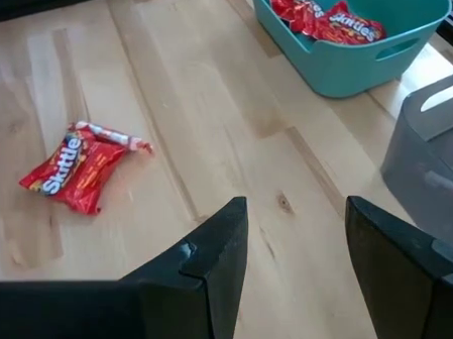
Query: Could you tell me how far to the left or right the red packet @ x=70, y=179 is from the fingers?
Result: Left 6.9 inches
Query: What's the distance from my viewpoint to the red packet @ x=70, y=179?
Result: 10.5 inches
